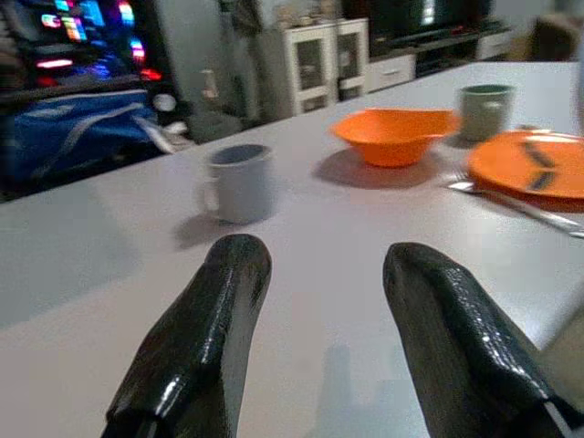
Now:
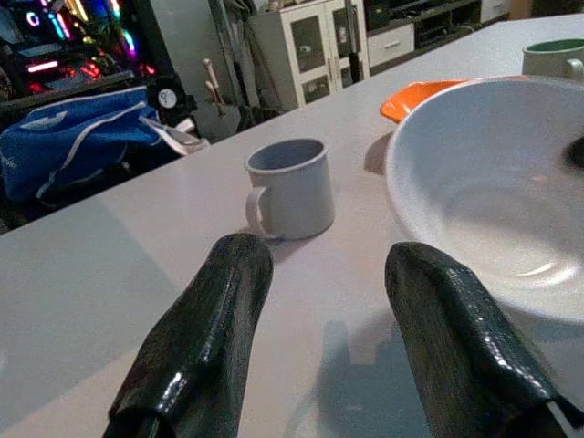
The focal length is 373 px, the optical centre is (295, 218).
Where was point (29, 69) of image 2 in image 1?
[44, 65]
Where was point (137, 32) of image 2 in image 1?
[147, 40]
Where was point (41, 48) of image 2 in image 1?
[56, 47]
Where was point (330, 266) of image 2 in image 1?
hidden
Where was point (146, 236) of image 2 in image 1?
[122, 214]
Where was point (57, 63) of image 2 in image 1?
[69, 62]
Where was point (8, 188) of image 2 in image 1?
[13, 167]
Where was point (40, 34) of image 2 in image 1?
[57, 34]
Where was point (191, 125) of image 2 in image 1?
[183, 128]
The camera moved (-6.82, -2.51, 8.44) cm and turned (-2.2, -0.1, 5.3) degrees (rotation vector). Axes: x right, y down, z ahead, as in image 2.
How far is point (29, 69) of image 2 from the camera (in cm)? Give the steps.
Match in image 1: (44, 65)
Lens distortion: small
Without the rotation = (44, 65) rotated by (2.2, 0.1, -5.3) degrees = (27, 73)
Parallax in y = 73 - 69 = 4 px, too small to triangulate
Depth ≈ 100.6 cm
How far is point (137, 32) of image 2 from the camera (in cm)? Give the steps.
Match in image 1: (147, 40)
Lens distortion: small
Without the rotation = (147, 40) rotated by (2.2, 0.1, -5.3) degrees = (128, 37)
Parallax in x = 128 - 137 = -9 px, too small to triangulate
Depth ≈ 103.8 cm
